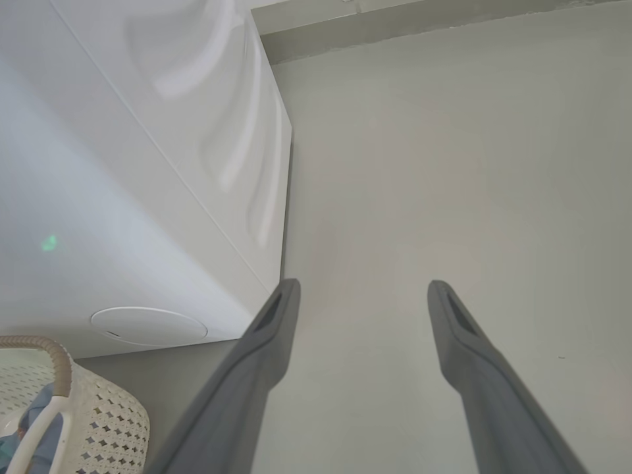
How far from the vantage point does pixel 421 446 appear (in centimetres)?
28.1

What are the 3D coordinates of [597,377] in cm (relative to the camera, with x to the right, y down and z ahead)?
(26.2, 13.2, 26.8)

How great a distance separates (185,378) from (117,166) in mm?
288

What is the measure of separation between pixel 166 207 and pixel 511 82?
63.5 cm

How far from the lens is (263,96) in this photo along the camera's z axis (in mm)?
471

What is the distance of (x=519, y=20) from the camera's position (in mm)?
693

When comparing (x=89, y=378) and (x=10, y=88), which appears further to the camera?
(x=89, y=378)

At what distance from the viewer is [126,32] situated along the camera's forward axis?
20.9 centimetres

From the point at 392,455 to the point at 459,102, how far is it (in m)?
0.56

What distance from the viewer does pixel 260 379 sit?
7.2 centimetres

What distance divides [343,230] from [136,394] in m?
0.32

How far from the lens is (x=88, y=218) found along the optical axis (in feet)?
0.69

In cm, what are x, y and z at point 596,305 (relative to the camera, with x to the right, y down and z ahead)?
(29.4, 7.2, 30.5)

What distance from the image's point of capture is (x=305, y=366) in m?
0.36

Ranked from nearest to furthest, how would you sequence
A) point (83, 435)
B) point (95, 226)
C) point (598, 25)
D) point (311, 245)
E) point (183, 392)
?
point (95, 226), point (83, 435), point (183, 392), point (311, 245), point (598, 25)

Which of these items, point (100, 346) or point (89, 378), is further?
point (100, 346)

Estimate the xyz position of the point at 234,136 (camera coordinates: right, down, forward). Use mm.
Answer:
(-86, -105, 350)

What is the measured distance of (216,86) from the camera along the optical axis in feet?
1.06

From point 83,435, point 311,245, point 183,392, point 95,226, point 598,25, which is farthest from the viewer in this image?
point 598,25

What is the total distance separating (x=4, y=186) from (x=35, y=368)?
249 mm

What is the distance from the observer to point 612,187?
380 millimetres

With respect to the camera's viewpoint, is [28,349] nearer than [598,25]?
Yes

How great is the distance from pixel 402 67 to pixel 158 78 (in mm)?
589
